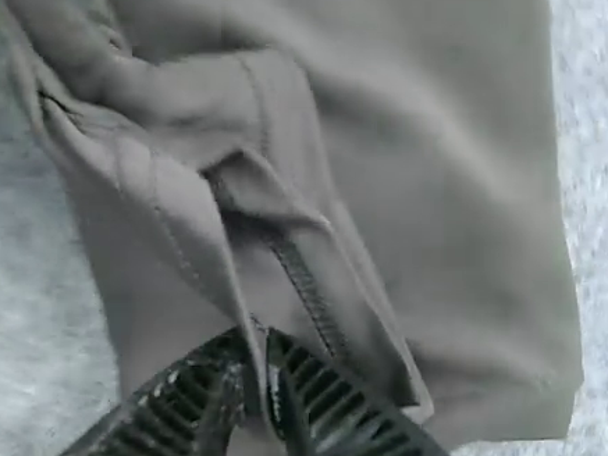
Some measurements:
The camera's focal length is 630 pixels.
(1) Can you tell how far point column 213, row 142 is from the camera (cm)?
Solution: It's 15.7 cm away.
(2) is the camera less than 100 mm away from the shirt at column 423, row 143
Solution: no
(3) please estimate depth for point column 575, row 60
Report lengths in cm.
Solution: Its depth is about 20.7 cm.
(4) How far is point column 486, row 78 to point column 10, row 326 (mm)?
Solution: 148 mm
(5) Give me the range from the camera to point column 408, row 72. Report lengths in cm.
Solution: 17.7 cm from the camera.
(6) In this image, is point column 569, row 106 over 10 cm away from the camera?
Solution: yes
